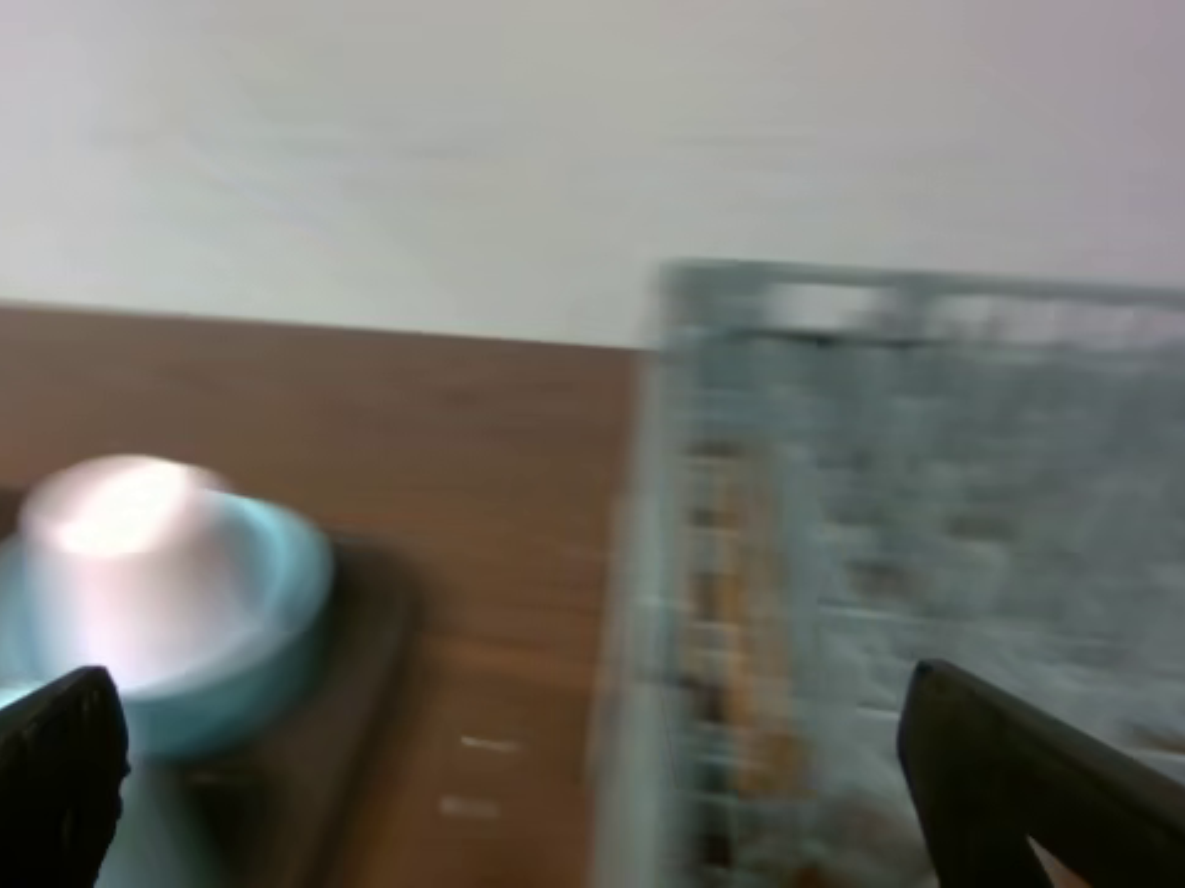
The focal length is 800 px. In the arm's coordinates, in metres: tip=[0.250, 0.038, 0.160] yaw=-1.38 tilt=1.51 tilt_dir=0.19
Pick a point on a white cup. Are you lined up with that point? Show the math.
White cup: at (141, 608)
Where the gripper would land if lowered vertically: below the picture
Gap right in the picture ≈ -0.120 m
Gap up in the picture ≈ 0.138 m
Picture right, in the arm's axes = (cos(yaw), sin(yaw)) = (cos(-1.38), sin(-1.38)) = (0.190, -0.982)
Picture up, in the arm's axes = (-sin(yaw), cos(yaw)) = (0.982, 0.190)
Move = gap right × picture right + gap up × picture up = -0.120 × (0.190, -0.982) + 0.138 × (0.982, 0.190) = (0.113, 0.144) m
Goal = tip + move = (0.250, 0.038) + (0.113, 0.144) = (0.363, 0.182) m
Length of the move = √(0.113² + 0.144²) = 0.183 m
Lined up (within 0.02 m)? 0.183 ≥ 0.02, so no
